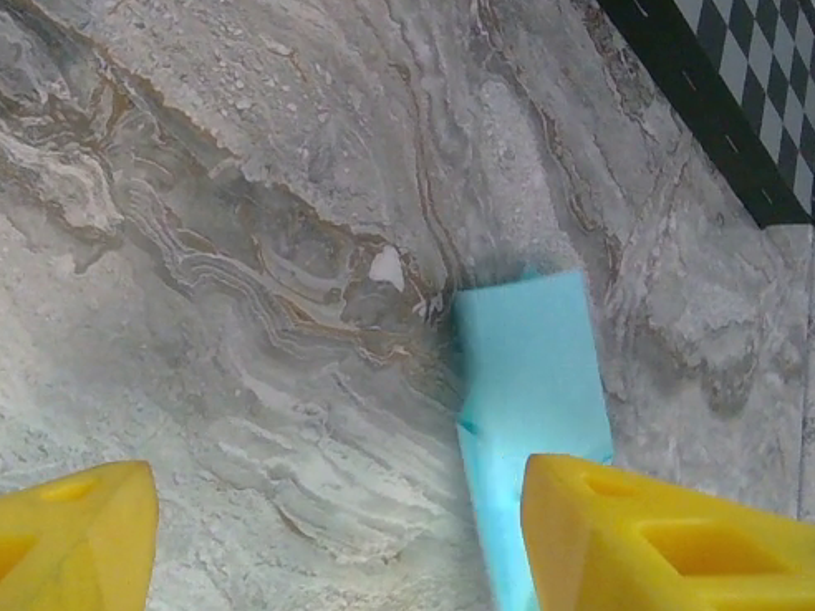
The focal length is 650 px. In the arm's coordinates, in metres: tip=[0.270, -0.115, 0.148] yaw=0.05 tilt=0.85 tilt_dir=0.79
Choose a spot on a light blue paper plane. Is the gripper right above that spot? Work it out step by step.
Light blue paper plane: pixel (529, 358)
Going straight down, the gripper lands at: (49, 390)
Offset right in the image ≈ 0.215 m
Offset up in the image ≈ 0.000 m
Image right, in the arm's axes = (cos(yaw), sin(yaw)) = (cos(0.05), sin(0.05)) = (0.999, 0.050)
Image up, in the arm's axes = (-sin(yaw), cos(yaw)) = (-0.050, 0.999)
Move = offset right * image right + offset up * image up = 0.215 * (0.999, 0.050) + 0.000 * (-0.050, 0.999) = (0.215, 0.011) m
Goal = tip + move = (0.270, -0.115) + (0.215, 0.011) = (0.485, -0.104) m
Length of the move = sqrt(0.215^2 + 0.011^2) = 0.215 m
Lined up (within 0.02 m)? 0.215 >= 0.02, so no
